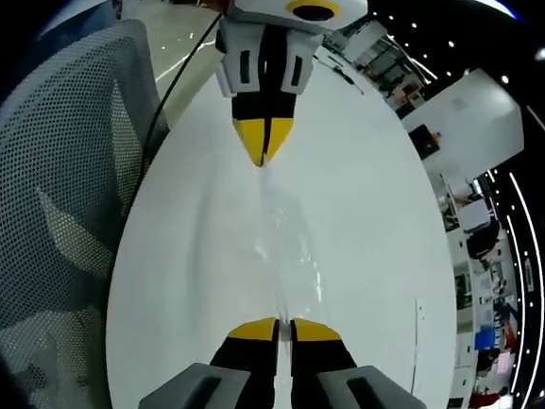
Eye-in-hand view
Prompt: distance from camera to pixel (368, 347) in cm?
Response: 24.0 centimetres

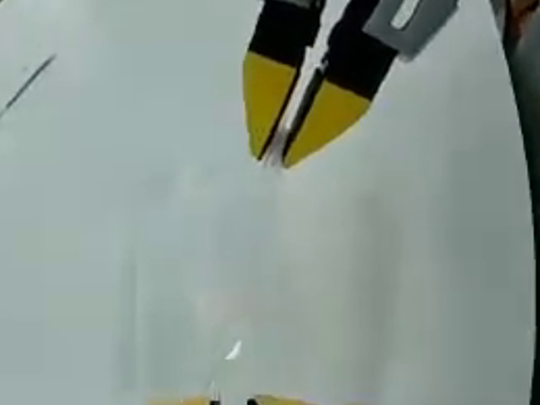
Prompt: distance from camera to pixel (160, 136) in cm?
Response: 36.9 centimetres

